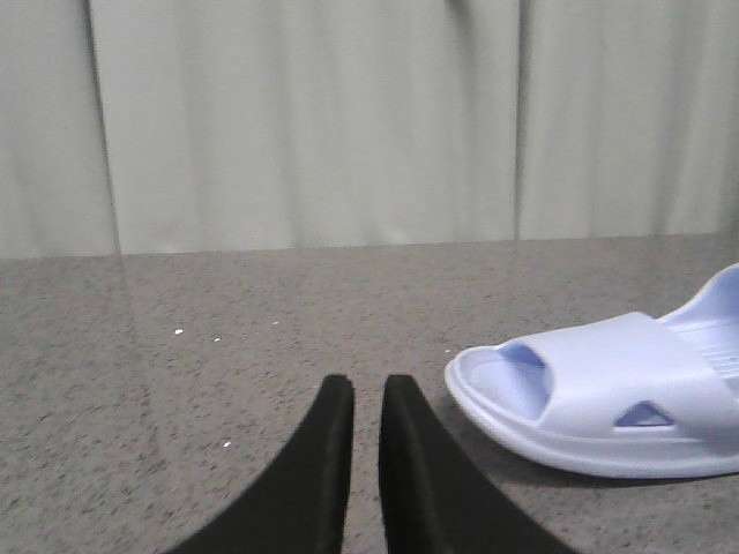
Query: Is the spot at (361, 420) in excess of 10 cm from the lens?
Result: yep
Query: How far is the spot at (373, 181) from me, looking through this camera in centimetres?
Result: about 62.6 cm
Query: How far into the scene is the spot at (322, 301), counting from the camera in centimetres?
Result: about 49.1 cm
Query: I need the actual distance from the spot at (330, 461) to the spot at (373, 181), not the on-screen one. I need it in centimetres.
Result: about 55.6 cm
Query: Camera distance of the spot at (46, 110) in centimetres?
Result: about 54.3 cm
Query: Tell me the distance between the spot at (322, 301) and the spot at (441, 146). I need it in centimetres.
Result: about 23.6 cm
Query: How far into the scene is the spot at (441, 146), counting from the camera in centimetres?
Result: about 61.9 cm
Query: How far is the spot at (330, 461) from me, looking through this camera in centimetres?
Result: about 8.0 cm
